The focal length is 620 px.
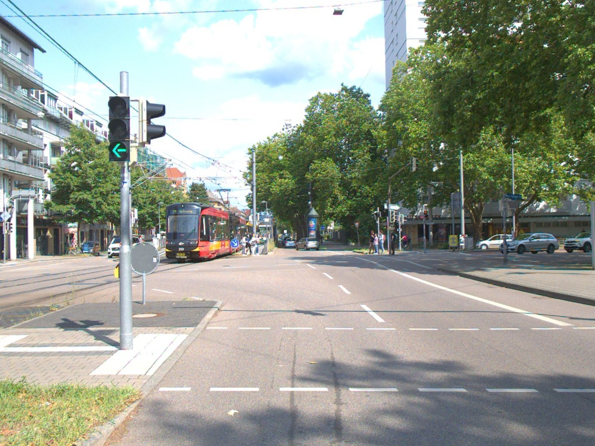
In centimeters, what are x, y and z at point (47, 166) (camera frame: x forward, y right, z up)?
(7111, -2890, 621)

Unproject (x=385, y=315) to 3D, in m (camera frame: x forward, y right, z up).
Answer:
(11.94, 1.70, -1.70)

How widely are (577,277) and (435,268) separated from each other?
9.41 m

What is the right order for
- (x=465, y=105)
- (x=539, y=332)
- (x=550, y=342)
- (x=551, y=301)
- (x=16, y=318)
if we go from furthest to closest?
(x=465, y=105)
(x=551, y=301)
(x=16, y=318)
(x=539, y=332)
(x=550, y=342)

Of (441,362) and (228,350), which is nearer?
(441,362)

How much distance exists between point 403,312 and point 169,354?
19.4 ft

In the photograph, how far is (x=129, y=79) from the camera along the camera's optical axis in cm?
808

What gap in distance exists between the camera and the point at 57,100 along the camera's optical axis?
74.9m

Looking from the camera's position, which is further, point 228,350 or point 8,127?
point 8,127

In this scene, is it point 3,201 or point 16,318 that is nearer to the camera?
point 16,318

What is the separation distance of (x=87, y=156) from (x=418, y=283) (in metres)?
55.3

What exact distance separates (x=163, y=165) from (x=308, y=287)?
1278 inches

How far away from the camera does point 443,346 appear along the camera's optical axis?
8618mm

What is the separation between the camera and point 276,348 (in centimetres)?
831

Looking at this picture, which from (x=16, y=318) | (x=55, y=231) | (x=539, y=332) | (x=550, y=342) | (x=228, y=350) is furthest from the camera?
(x=55, y=231)

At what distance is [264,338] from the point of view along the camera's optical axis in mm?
9034

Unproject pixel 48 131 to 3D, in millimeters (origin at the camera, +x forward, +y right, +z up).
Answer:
(72274, -29244, 10252)

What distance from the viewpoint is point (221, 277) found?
77.0 feet

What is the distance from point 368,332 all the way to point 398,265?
21.1 metres

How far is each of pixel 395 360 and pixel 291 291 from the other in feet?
33.3

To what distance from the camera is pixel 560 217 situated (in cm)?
7880

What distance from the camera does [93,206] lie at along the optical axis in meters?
65.2

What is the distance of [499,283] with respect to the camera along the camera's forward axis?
2031cm
